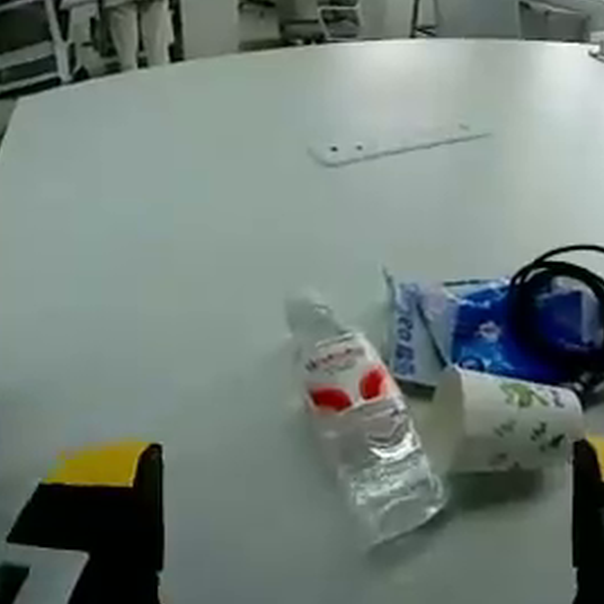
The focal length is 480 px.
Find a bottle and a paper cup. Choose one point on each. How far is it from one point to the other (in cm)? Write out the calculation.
Bottle: pixel (357, 402), depth ≈ 25.4 cm
Paper cup: pixel (492, 422), depth ≈ 23.7 cm
Difference in the image plane ≈ 7.3 cm
Depth difference = 25.4 − 23.7 = 1.7 cm
Distance = √(difference in the image plane² + depth difference²) = √(7.3² + 1.7²) = 7.5 cm
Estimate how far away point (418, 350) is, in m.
0.337
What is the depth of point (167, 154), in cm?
59.1
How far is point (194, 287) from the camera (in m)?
0.392
